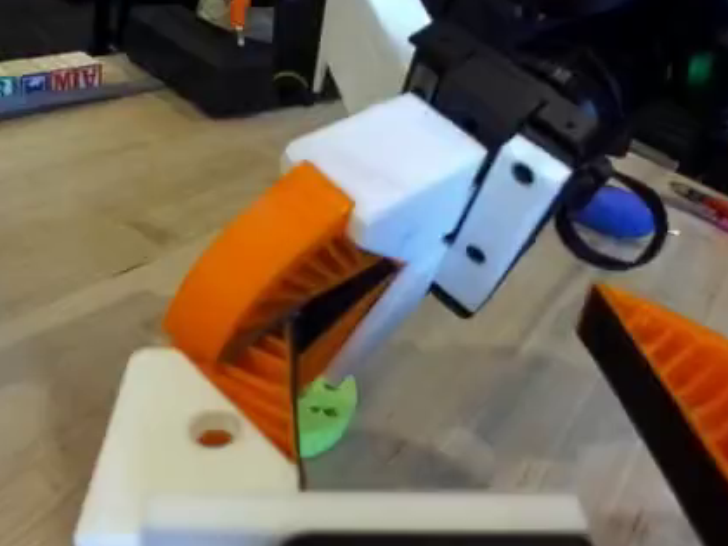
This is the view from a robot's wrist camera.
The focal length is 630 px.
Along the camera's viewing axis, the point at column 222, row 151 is 585 millimeters out.
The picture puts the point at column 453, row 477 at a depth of 362 millimeters.
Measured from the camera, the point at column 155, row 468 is 106 millimeters away.
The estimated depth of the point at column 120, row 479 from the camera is 104 millimeters.
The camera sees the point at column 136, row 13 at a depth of 659 millimeters.
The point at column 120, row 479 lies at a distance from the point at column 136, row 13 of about 671 millimeters.
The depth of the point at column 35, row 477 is 281 millimeters.
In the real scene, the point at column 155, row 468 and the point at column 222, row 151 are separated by 511 millimeters, point to point.
